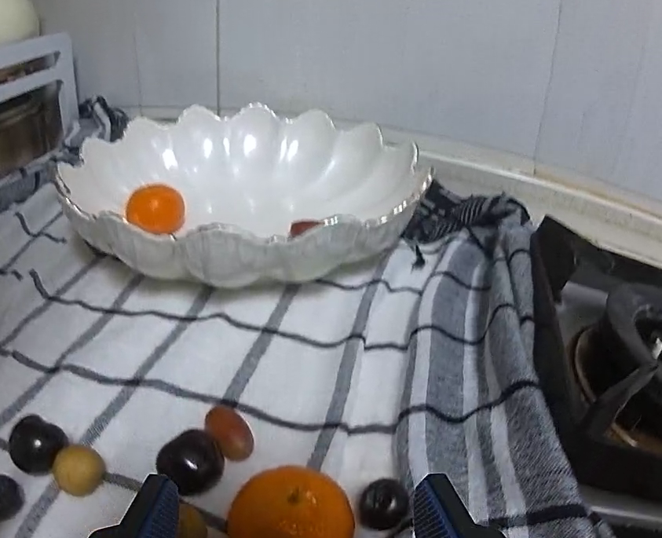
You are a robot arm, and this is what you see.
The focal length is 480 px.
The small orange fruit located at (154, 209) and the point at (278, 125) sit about 0.18 metres from each other.
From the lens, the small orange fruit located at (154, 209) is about 0.35 metres away.
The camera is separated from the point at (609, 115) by 0.41 metres.
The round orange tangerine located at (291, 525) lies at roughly 0.15 metres from the camera.
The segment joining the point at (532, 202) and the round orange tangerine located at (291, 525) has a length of 0.42 metres.
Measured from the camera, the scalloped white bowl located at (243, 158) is 0.47 metres away.
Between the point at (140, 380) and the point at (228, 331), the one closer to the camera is the point at (140, 380).
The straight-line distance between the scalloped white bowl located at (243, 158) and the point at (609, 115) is 0.37 metres.
